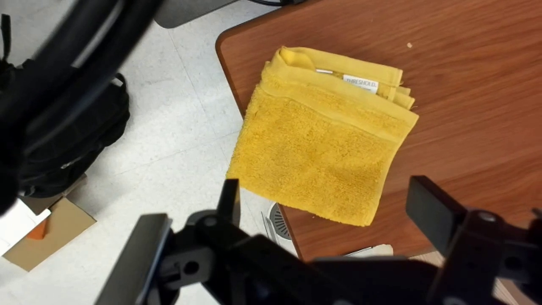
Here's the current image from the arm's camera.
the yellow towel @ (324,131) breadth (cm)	17.2
